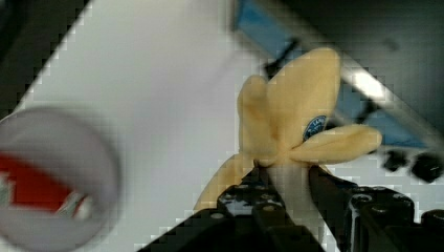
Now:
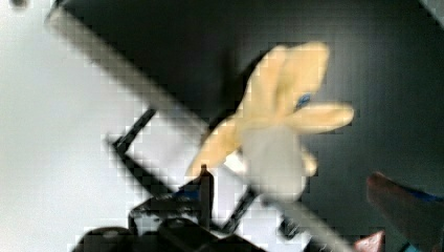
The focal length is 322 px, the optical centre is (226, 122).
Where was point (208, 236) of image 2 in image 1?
on the gripper
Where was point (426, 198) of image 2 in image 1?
on the gripper
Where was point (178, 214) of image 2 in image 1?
on the gripper
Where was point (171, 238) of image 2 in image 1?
on the gripper
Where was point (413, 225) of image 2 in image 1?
on the gripper
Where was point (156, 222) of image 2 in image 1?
on the gripper
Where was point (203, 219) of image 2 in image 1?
on the gripper
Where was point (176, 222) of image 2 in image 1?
on the gripper
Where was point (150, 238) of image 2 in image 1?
on the gripper
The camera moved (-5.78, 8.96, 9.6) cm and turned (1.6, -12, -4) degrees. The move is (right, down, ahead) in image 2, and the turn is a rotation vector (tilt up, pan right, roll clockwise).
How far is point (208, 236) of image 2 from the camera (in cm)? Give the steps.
In image 1: it moves with the camera, so can't triangulate
Estimated depth ≈ 9.6 cm
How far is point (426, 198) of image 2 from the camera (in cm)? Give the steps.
In image 1: it moves with the camera, so can't triangulate
Estimated depth ≈ 12.7 cm
